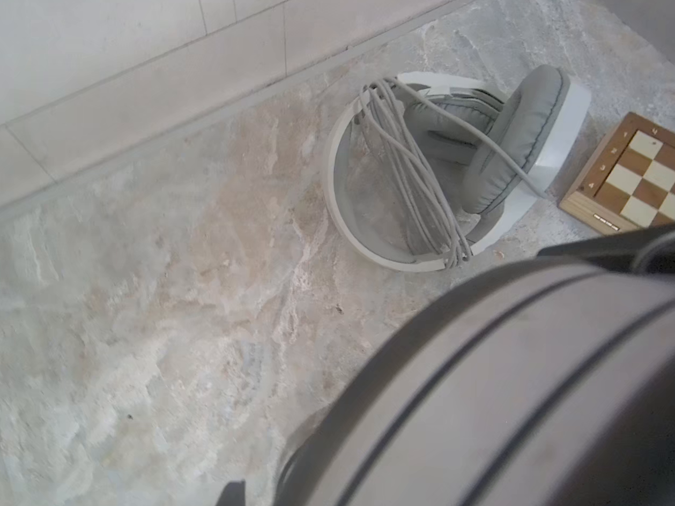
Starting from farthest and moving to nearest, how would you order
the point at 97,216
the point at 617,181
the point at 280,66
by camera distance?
the point at 280,66, the point at 617,181, the point at 97,216

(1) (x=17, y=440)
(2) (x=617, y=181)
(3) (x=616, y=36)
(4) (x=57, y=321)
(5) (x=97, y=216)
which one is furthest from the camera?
(3) (x=616, y=36)

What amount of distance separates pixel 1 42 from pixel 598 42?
68.3 centimetres

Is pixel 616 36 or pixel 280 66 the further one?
pixel 616 36

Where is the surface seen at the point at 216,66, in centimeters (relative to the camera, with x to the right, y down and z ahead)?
(-15.2, -21.2, 44.6)

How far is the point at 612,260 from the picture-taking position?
0.09m

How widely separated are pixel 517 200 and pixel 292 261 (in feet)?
0.68

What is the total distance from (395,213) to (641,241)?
336mm

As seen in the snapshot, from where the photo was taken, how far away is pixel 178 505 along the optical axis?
0.28 m

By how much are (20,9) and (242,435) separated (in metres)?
0.40

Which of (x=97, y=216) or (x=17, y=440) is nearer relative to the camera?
(x=17, y=440)

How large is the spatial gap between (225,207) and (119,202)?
0.13 m

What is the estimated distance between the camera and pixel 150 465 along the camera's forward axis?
28.6 centimetres

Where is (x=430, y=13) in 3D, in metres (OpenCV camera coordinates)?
(0.121, -0.311, 0.578)

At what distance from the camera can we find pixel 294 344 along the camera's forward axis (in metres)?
0.35

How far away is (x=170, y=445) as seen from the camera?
29.5 cm

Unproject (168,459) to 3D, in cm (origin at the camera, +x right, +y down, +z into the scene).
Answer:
(-15.4, 17.6, 29.1)

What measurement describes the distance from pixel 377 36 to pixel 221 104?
239 mm

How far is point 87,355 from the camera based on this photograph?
0.32 meters

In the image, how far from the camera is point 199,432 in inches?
11.98

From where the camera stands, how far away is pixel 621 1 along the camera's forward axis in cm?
64.6

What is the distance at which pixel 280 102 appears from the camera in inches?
18.73

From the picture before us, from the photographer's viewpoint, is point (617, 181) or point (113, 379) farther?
point (617, 181)
